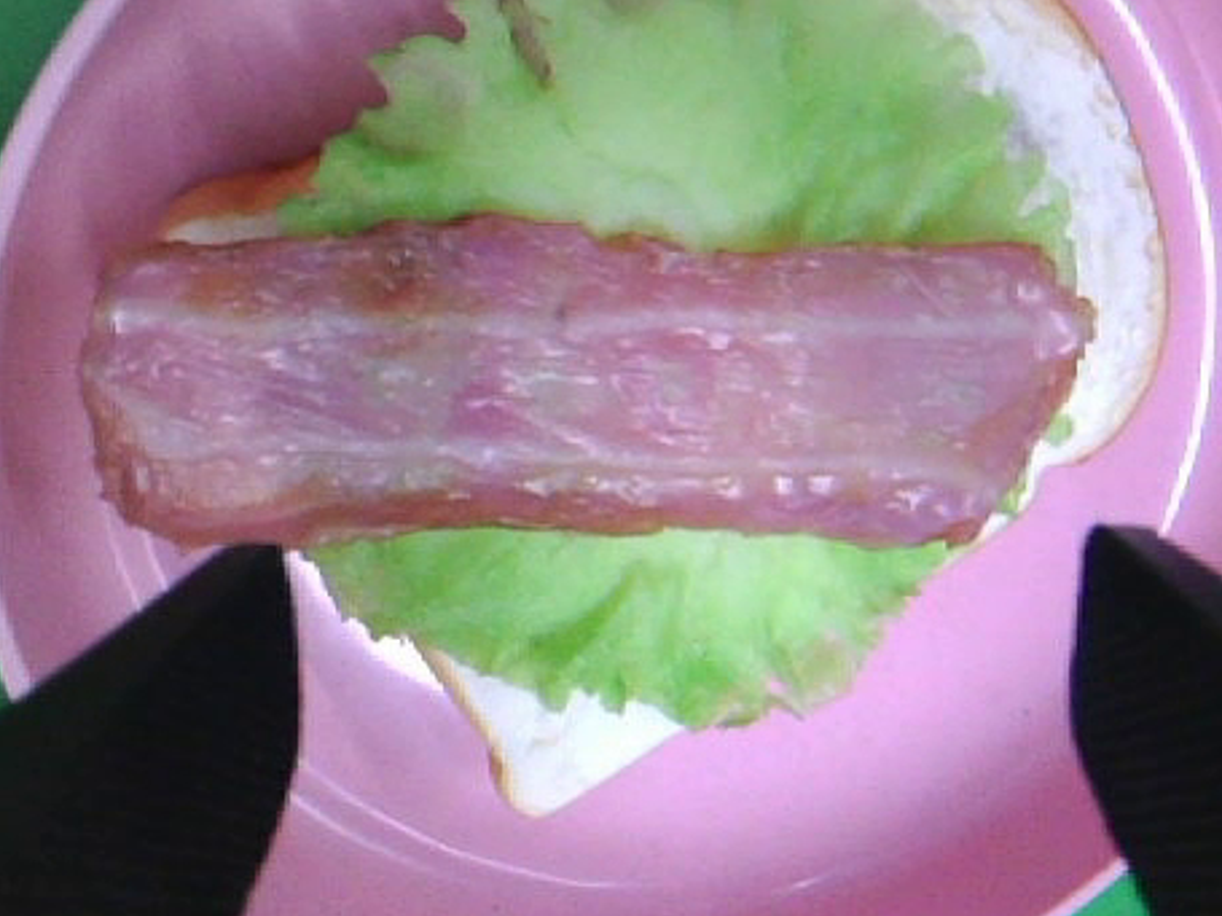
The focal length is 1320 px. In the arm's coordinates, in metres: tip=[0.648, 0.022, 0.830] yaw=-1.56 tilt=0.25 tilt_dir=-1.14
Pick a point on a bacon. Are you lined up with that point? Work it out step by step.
Bacon: pixel (479, 372)
Where the gripper would land: (566, 390)
Error right in the picture ~ -0.011 m
Error up in the picture ~ 0.003 m
Picture right, in the arm's axes = (cos(yaw), sin(yaw)) = (cos(-1.56), sin(-1.56)) = (0.011, -1.000)
Picture up, in the arm's axes = (-sin(yaw), cos(yaw)) = (1.000, 0.011)
Move = error right * picture right + error up * picture up = -0.011 * (0.011, -1.000) + 0.003 * (1.000, 0.011) = (0.003, 0.011) m
New position = tip + move = (0.648, 0.022) + (0.003, 0.011) = (0.651, 0.033) m
Length of the move = sqrt(0.003**2 + 0.011**2) = 0.011 m
Lined up (within 0.02 m)? 0.011 < 0.02, so yes
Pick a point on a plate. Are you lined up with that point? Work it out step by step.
Plate: pixel (903, 834)
Where the gripper would land: (566, 390)
Error right in the picture ~ 0.063 m
Error up in the picture ~ -0.092 m
Picture right, in the arm's axes = (cos(yaw), sin(yaw)) = (cos(-1.56), sin(-1.56)) = (0.011, -1.000)
Picture up, in the arm's axes = (-sin(yaw), cos(yaw)) = (1.000, 0.011)
Move = error right * picture right + error up * picture up = 0.063 * (0.011, -1.000) + (-0.092) * (1.000, 0.011) = (-0.091, -0.064) m
New position = tip + move = (0.648, 0.022) + (-0.091, -0.064) = (0.557, -0.042) m
Length of the move = sqrt((-0.091)**2 + (-0.064)**2) = 0.111 m
Lined up (within 0.02 m)? 0.111 >= 0.02, so no
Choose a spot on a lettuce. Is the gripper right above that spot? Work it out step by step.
Lettuce: pixel (758, 95)
Where the gripper would land: (566, 390)
Error right in the picture ~ 0.027 m
Error up in the picture ~ 0.040 m
Picture right, in the arm's axes = (cos(yaw), sin(yaw)) = (cos(-1.56), sin(-1.56)) = (0.011, -1.000)
Picture up, in the arm's axes = (-sin(yaw), cos(yaw)) = (1.000, 0.011)
Move = error right * picture right + error up * picture up = 0.027 * (0.011, -1.000) + 0.040 * (1.000, 0.011) = (0.040, -0.027) m
New position = tip + move = (0.648, 0.022) + (0.040, -0.027) = (0.688, -0.005) m
Length of the move = sqrt(0.040**2 + (-0.027)**2) = 0.048 m
Lined up (within 0.02 m)? 0.048 >= 0.02, so no
